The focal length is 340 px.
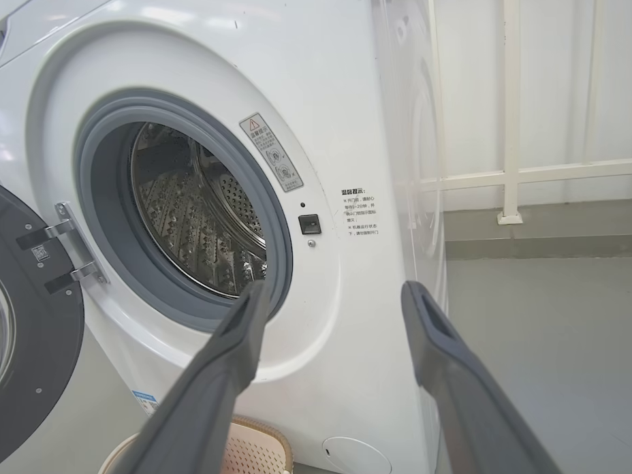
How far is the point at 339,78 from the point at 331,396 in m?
0.364

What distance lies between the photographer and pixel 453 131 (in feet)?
3.030

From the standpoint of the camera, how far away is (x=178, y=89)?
1.034 feet

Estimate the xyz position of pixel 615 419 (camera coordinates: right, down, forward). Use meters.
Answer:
(0.476, 0.292, 0.496)

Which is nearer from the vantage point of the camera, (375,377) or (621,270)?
(375,377)

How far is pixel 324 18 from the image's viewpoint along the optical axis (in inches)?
9.06

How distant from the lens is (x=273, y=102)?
271mm

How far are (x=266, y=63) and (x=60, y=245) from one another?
0.408 metres

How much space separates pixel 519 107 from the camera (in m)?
0.812

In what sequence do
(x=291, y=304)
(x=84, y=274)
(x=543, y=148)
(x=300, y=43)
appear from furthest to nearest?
(x=543, y=148), (x=84, y=274), (x=291, y=304), (x=300, y=43)

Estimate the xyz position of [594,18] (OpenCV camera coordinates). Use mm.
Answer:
(630, -496, 699)

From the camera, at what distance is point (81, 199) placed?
44.5 cm

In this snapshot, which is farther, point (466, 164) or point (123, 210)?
point (466, 164)

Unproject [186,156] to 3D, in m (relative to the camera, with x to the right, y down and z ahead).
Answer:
(-0.265, -0.164, 0.680)

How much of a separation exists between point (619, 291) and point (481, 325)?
34.5 cm

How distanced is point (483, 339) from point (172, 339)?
0.622 m

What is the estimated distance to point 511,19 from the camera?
0.730m

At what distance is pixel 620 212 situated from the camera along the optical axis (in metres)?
0.874

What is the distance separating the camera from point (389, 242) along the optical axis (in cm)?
29.0

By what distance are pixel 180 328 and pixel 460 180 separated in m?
0.805

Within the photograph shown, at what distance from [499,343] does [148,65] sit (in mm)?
771

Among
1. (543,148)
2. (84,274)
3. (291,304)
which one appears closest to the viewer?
(291,304)
